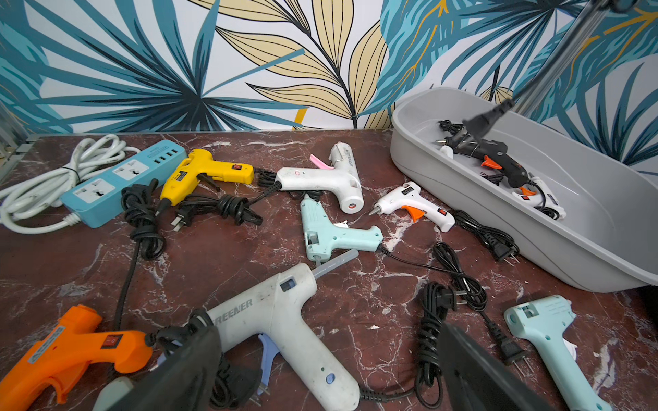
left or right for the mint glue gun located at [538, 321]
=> right
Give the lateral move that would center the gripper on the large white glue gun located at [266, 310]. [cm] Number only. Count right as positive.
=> -6.5
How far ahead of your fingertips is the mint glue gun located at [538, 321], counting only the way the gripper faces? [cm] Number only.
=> 13.5
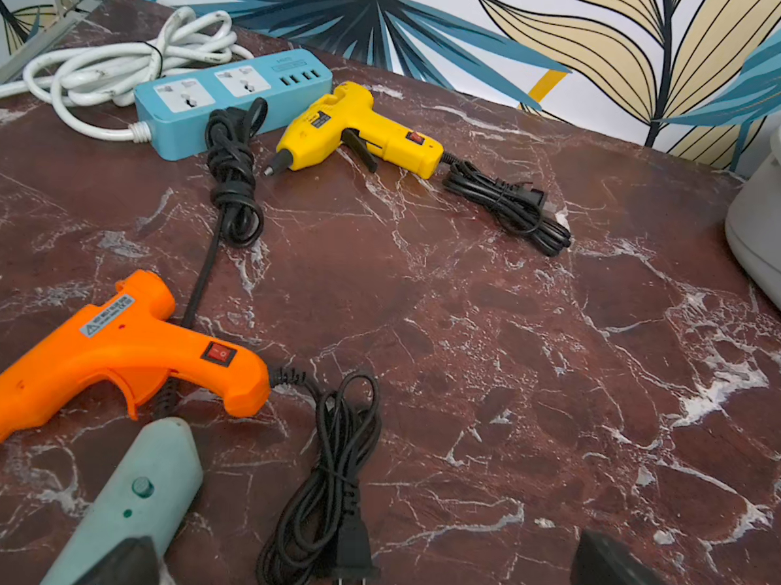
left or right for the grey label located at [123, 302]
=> left
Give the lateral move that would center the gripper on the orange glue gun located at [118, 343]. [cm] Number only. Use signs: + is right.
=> -12.2
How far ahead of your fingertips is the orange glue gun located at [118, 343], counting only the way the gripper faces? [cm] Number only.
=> 12.5
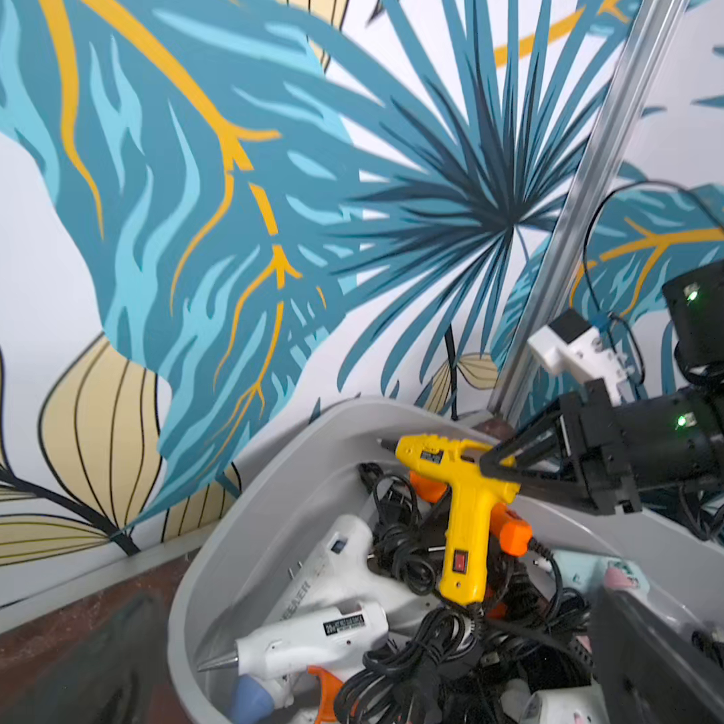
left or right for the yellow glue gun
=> right
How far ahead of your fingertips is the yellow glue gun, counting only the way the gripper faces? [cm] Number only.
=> 25.7
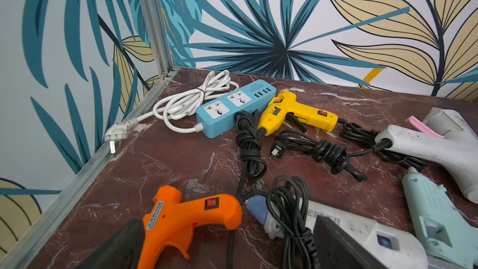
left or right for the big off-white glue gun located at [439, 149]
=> right
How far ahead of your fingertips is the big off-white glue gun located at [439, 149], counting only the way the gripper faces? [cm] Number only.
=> 13.4
